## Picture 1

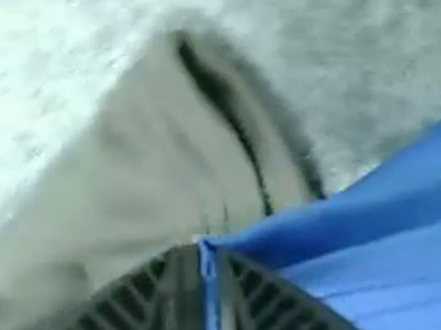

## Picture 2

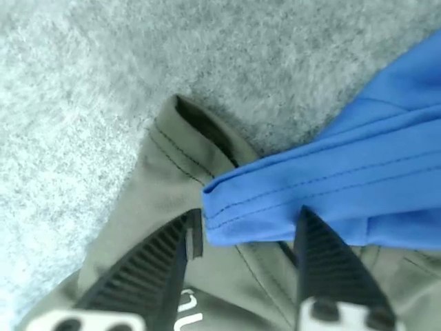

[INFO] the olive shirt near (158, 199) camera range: 5.6 inches.
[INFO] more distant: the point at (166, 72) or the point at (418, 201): The point at (166, 72).
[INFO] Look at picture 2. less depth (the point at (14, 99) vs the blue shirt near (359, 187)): The blue shirt near (359, 187).
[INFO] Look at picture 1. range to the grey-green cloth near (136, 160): 7.7 inches.
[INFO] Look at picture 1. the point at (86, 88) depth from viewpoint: 8.0 inches.
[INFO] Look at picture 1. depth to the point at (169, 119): 7.4 inches.
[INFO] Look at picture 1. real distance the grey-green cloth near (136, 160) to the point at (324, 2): 2.5 inches.
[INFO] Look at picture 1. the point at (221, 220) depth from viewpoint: 7.7 inches.
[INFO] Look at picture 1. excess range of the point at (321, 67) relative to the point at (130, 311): 3.0 inches.
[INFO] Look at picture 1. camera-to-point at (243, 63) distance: 7.6 inches.
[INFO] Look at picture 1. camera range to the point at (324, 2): 7.2 inches.
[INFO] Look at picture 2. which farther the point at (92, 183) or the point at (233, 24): The point at (92, 183).
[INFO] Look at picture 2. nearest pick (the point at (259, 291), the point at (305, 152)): The point at (305, 152).
